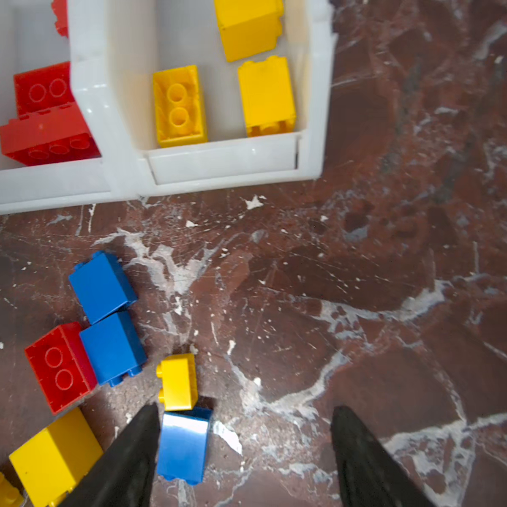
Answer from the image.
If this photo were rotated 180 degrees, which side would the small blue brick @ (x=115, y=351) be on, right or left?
right
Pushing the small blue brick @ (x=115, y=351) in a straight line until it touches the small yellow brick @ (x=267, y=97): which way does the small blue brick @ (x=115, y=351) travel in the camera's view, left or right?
right
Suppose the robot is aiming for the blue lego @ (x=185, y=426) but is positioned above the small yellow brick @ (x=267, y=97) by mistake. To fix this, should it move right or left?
left
